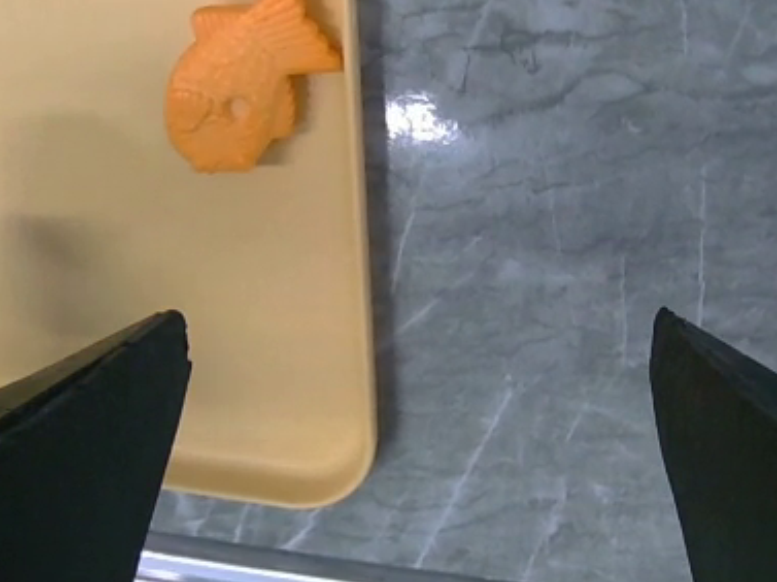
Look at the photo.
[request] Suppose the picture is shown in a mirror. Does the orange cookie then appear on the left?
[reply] no
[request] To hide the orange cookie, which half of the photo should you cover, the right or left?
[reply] left
